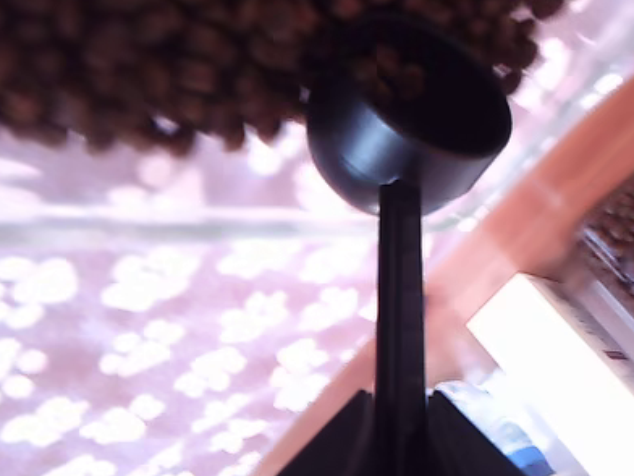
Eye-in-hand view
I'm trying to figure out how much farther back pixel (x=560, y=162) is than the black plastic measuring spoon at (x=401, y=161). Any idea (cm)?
By about 22.7 centimetres.
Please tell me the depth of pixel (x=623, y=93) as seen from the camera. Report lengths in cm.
Looks like 36.0 centimetres.
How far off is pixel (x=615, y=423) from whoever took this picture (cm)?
I'd estimate 42.1 centimetres.
